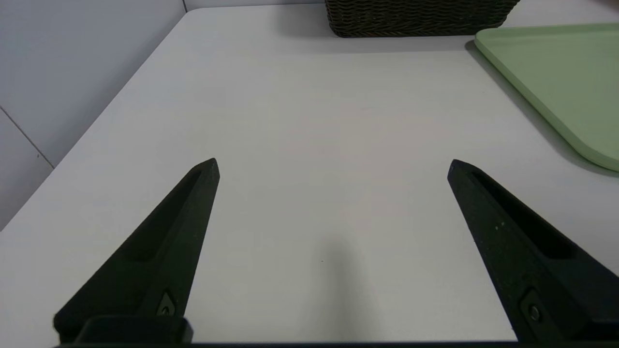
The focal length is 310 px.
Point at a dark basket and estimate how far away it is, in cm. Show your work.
Pixel: (416, 20)
Edges: (328, 19), (506, 19)
Span in the image = 506 - 328 = 178 px
Actual span ≈ 23.6 cm
Distance = focal length * actual span / span in the image = 310 * 23.6 / 178 = 41.1 cm
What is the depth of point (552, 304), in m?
0.070
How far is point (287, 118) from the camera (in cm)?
30.4
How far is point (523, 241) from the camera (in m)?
0.080
